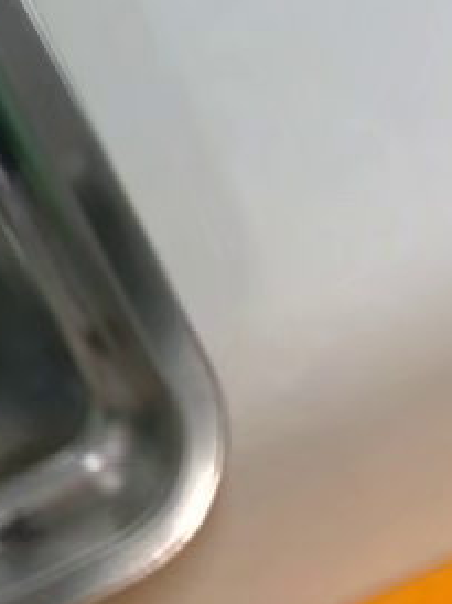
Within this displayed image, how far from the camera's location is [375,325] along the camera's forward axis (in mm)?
242

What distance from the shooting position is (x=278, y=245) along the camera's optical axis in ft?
0.77

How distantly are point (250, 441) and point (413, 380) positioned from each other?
0.05 meters

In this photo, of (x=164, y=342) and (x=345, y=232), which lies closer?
(x=164, y=342)

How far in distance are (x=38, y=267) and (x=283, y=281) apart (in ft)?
0.21

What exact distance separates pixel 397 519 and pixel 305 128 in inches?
4.35

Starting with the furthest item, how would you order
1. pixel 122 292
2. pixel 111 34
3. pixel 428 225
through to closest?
1. pixel 428 225
2. pixel 111 34
3. pixel 122 292

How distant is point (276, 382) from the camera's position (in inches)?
9.39

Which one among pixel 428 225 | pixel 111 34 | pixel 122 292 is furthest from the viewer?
pixel 428 225

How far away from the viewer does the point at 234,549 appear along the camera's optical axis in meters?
0.24

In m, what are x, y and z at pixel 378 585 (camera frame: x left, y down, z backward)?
(-0.044, 0.082, -0.249)

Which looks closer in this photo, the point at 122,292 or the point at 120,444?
the point at 122,292

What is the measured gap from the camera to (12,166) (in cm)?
21.2

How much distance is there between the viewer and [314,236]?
0.776 feet

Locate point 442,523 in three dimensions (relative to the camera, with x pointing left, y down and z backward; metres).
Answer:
(-0.061, 0.064, -0.251)

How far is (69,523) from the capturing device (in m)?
0.22

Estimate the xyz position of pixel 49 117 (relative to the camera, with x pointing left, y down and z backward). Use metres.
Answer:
(0.039, -0.040, -0.192)

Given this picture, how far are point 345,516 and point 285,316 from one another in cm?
6.0

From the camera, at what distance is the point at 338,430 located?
24.3cm

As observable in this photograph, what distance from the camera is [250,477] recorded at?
0.24 meters

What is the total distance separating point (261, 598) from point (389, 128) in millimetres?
132

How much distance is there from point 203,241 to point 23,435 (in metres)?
0.07
